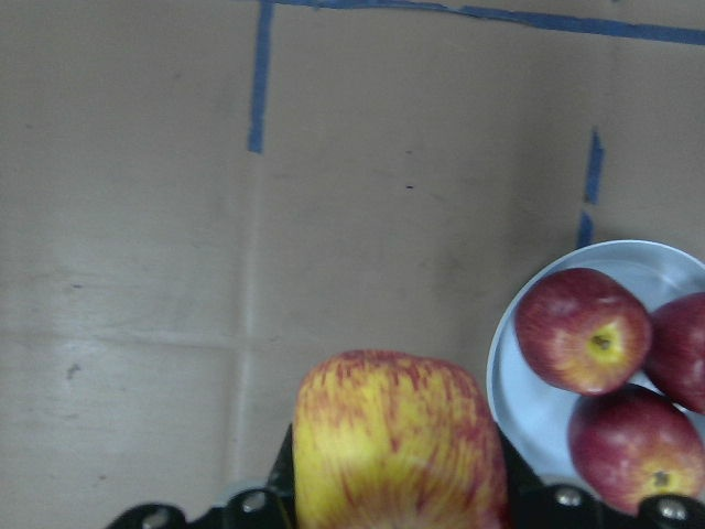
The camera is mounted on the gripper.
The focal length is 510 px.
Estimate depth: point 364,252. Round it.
Approximately 35 cm

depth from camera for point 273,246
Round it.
Approximately 35 cm

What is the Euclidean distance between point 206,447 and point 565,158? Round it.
Approximately 33 cm

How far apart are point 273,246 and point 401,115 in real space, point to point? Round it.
Approximately 12 cm

